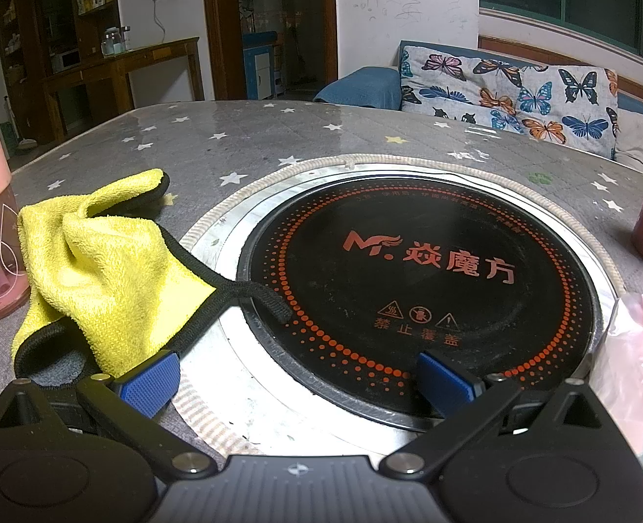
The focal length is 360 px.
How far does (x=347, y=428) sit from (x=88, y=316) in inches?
4.54

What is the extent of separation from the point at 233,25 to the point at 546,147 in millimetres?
2391

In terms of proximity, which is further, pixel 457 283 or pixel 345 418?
pixel 457 283

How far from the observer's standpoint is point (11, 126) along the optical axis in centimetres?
277.1

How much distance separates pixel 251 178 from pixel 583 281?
284 mm

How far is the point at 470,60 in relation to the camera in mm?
1451

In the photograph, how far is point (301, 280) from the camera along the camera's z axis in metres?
0.212

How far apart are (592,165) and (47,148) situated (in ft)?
13.711

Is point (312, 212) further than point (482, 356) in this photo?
Yes

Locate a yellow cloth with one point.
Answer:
(112,267)

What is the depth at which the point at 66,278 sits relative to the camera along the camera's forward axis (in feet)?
0.501

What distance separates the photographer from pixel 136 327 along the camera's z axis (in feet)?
0.470

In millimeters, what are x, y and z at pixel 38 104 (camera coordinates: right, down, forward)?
(-3071, -1770, 2818)

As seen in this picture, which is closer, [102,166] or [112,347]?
[112,347]

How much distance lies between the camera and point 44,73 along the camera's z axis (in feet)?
8.849

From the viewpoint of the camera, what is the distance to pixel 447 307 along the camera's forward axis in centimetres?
19.2

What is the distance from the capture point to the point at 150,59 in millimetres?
1692

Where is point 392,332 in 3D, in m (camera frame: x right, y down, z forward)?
(0.036, 0.036, 0.179)
